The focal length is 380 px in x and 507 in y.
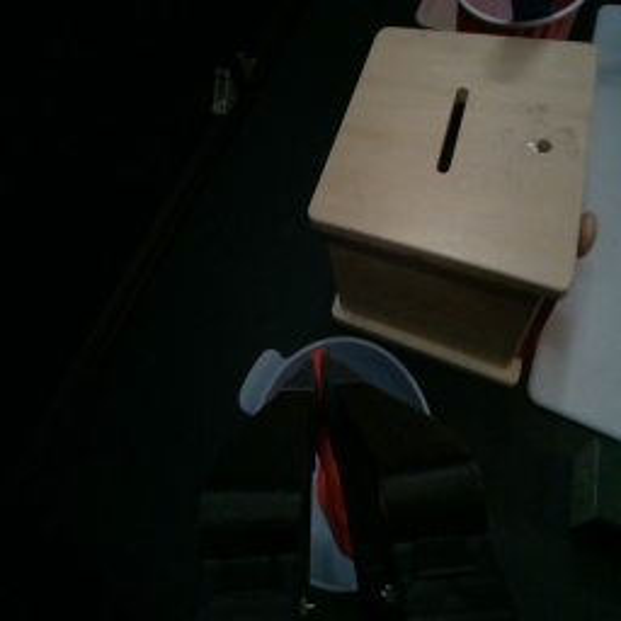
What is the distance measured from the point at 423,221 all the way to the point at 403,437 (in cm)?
19.6

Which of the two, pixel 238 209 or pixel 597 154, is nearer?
pixel 597 154

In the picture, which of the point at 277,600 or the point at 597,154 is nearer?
the point at 277,600

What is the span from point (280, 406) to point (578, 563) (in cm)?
28.2

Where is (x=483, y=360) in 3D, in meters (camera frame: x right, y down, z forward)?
(0.153, 0.032, 0.333)

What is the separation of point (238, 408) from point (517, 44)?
0.34m

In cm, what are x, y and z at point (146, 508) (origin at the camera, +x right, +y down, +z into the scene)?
(-16.0, 14.4, 37.0)

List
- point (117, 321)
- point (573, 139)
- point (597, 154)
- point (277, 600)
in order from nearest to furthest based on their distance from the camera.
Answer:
point (277, 600), point (573, 139), point (597, 154), point (117, 321)

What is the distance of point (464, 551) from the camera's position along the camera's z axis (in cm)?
6.9

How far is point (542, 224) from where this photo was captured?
0.24m

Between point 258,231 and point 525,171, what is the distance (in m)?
0.29

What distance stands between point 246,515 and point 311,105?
514 mm

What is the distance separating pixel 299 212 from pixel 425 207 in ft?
0.72

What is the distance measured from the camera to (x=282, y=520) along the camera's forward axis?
0.229 ft

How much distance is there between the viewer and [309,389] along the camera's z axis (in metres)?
0.12

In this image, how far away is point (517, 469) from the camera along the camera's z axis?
30.1 cm

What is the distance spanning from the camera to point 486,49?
0.987ft

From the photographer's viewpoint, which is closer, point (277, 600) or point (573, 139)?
point (277, 600)

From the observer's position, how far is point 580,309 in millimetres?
328

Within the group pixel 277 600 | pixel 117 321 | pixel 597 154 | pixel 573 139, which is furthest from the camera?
pixel 117 321

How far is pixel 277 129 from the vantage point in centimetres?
52.3

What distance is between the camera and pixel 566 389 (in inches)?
12.18

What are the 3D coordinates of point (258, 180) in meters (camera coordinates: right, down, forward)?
(-0.068, -0.129, 0.496)
